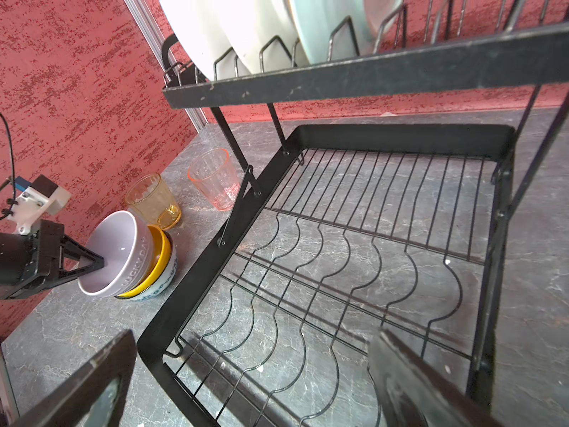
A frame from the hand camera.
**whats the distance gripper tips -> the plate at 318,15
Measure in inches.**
The plate at 318,15 sits 5.9in from the gripper's fingertips.

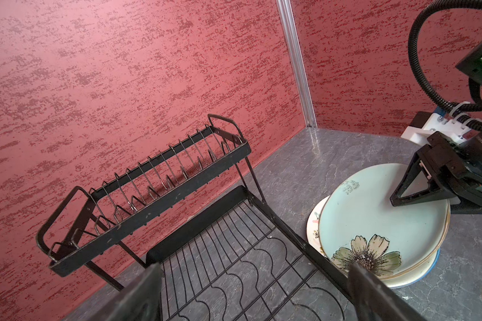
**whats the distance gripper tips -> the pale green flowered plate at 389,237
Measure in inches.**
The pale green flowered plate at 389,237 sits 10.5in from the gripper's fingertips.

